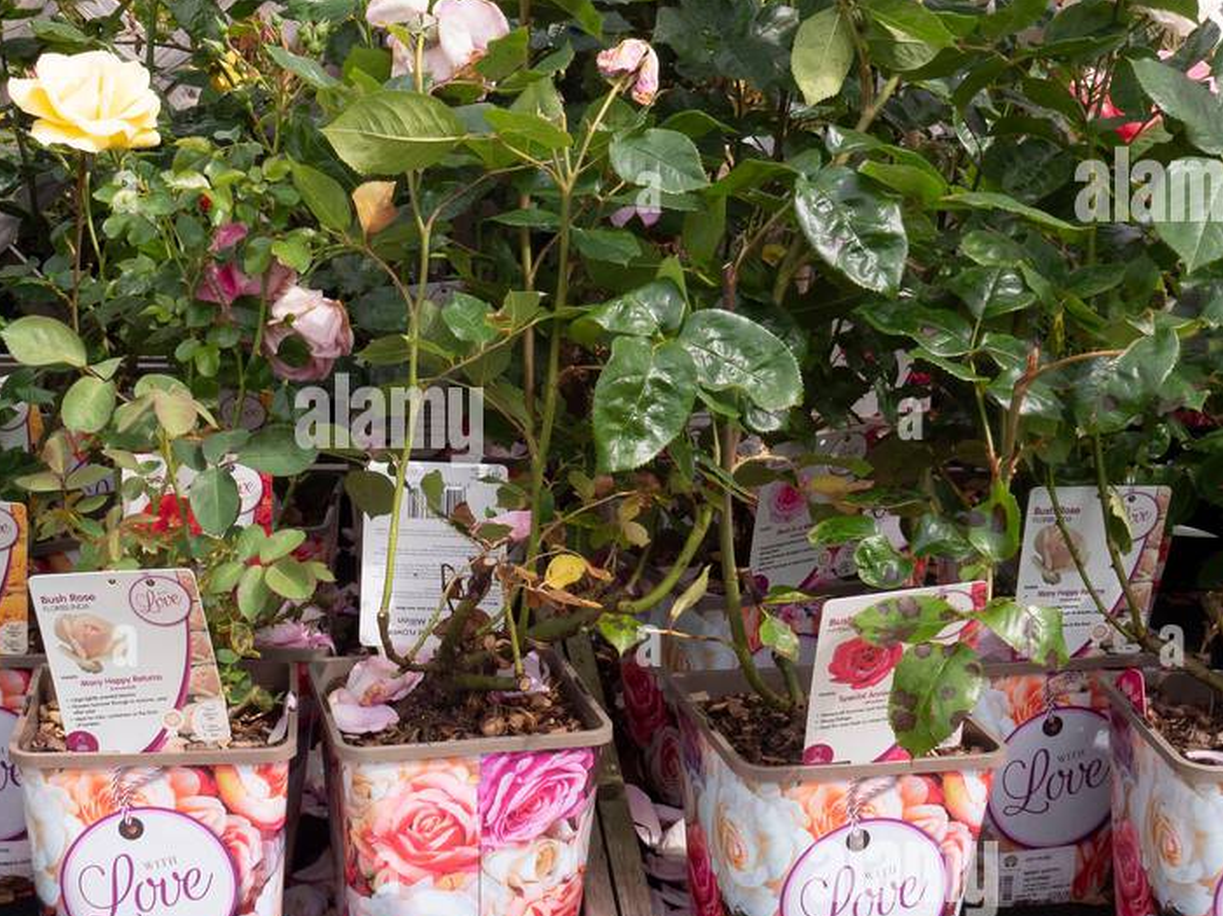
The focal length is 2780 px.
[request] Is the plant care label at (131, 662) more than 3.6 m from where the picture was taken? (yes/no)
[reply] No
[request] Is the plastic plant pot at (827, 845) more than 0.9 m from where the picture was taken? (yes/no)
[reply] Yes
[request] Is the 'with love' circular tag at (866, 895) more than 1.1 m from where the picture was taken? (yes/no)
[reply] Yes
